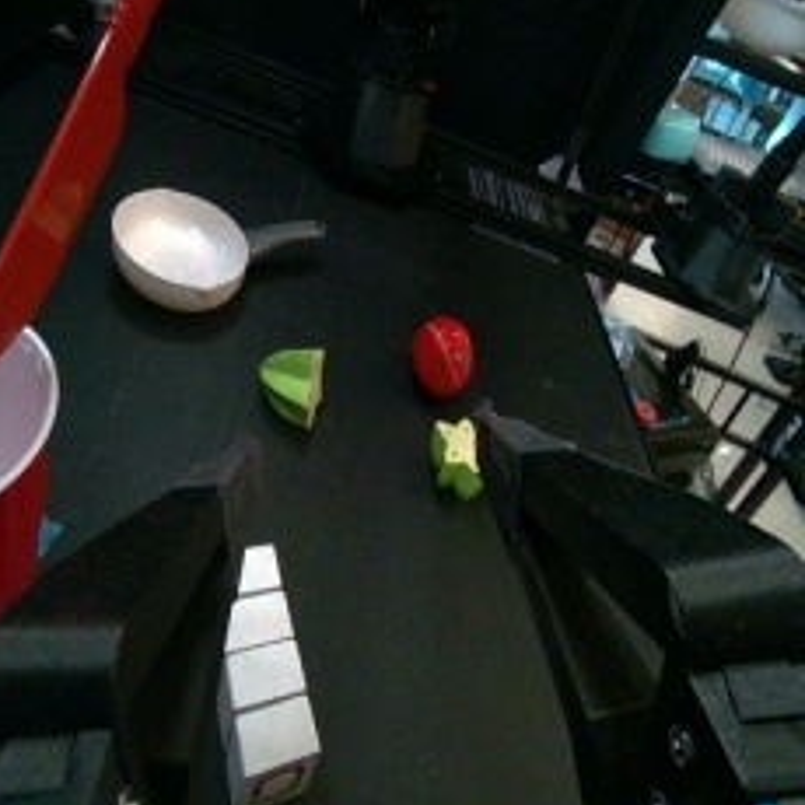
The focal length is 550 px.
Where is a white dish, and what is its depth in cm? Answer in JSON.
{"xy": [180, 246], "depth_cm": 53.8}
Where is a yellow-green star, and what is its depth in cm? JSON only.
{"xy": [456, 456], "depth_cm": 43.5}
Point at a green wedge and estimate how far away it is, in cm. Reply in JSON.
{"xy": [295, 386], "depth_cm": 43.0}
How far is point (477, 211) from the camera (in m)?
0.771
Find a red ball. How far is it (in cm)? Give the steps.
Position in the image: (439, 358)
Edge pixels: (414, 357), (470, 357)
Size in the image = 470 − 414 = 56 px
Actual size ≈ 5.0 cm
Distance from the camera = focal length × actual size ÷ size in the image = 550 × 5.0 ÷ 56 = 49.1 cm
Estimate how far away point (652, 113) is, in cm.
87.3
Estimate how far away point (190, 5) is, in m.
0.860
